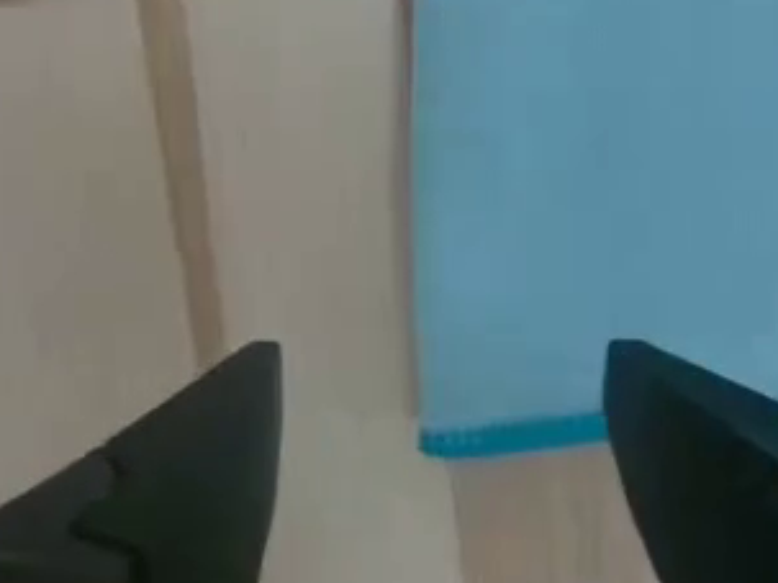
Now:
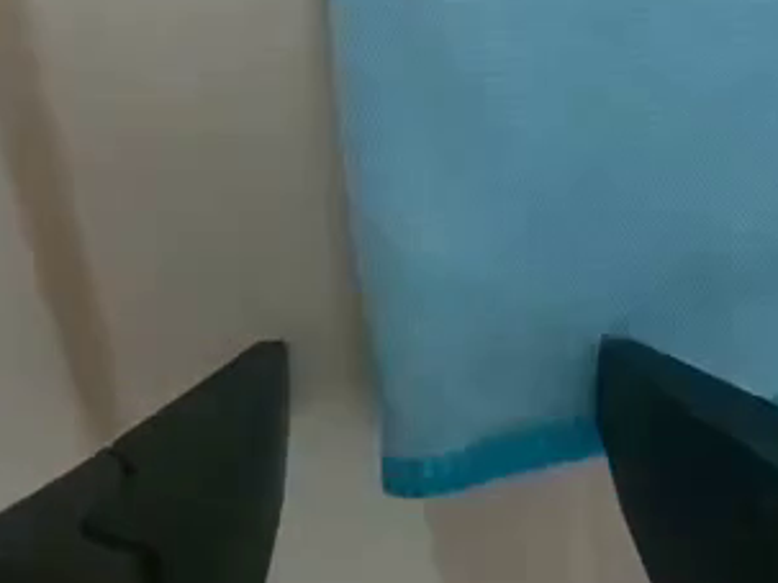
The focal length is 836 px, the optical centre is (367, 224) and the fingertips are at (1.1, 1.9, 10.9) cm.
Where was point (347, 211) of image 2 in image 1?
[410, 247]
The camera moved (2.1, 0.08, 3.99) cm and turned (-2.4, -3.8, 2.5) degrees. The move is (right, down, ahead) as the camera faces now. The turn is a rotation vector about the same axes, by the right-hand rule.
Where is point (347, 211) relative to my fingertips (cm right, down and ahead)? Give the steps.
Same point in image 1: (410, 247)
Lens distortion: small
With the camera's turn undone = (410, 247) rotated by (2.4, 3.8, -2.5) degrees = (466, 209)
Shift in x = 466 − 347 = 119 px
Pixels from centre = 466 − 367 = 99 px
Depth = (focal length × move right − pixels from centre × move ahead) / shift = (836 × 2.1 − 99 × 3.99) / 119 = (1755.6 − 395.01) / 119 = 1360.59 / 119 = 11.4 cm
Right of the camera = (x − centre x) × depth / focal length = (347 − 367) × 11.4 / 836 = -0.3 cm
Down from the camera = (y − centre y) × depth / focal length = (211 − 224) × 11.4 / 836 = -0.2 cm
From the fingertips = (right, down, depth) − fingertips = (-0.3, -0.2, 11.4) − (1.1, 1.9, 10.9) = (-1.4, -2.1, 0.5) cm
Between the fingers? maybe
